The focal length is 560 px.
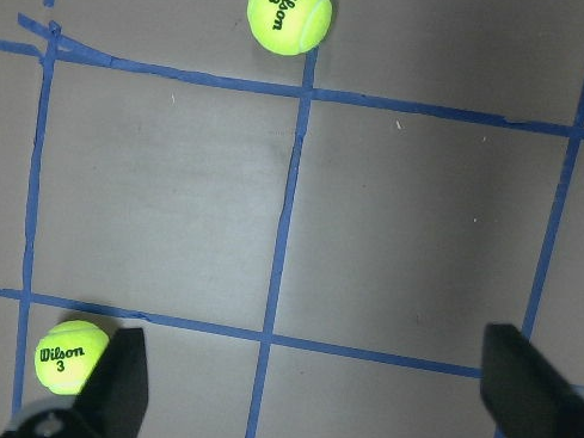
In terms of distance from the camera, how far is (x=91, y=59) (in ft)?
1.601

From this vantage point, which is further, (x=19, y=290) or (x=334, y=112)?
(x=19, y=290)

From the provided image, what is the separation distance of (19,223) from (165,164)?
15.4 centimetres

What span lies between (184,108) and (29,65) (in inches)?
5.73

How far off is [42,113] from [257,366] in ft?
1.022

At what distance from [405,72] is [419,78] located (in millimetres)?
13

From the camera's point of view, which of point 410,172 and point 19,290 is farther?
point 19,290

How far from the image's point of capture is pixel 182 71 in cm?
48.8

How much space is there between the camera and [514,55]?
478 mm

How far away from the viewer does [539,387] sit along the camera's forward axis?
4.53 inches

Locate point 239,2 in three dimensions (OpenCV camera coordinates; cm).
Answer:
(-4.5, -18.6, 47.5)

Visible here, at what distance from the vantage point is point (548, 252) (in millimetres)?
514

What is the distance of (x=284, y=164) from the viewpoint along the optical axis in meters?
0.503

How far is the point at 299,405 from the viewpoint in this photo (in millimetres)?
553

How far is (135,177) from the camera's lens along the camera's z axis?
20.06 inches

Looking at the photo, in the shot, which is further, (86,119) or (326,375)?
(326,375)

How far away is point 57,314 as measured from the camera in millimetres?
540

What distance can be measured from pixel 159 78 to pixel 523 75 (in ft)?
1.038

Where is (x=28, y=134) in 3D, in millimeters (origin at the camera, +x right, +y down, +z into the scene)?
(-243, -78, 504)

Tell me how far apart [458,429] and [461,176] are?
0.248 m

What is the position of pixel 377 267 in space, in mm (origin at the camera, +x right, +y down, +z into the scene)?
(79, 45, 521)
